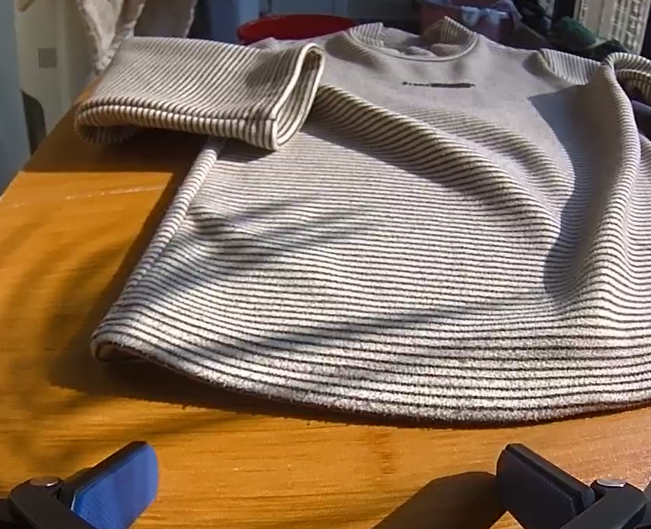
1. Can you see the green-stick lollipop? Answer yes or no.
No
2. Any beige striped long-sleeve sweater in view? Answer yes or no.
Yes
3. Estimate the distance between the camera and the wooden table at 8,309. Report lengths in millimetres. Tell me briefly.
Approximately 204 mm.
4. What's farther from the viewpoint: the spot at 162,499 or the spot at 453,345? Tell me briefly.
The spot at 453,345 is the more distant one.
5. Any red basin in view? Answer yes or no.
Yes
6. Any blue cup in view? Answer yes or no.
No
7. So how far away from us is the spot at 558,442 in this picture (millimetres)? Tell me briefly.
I'd say 156 mm.
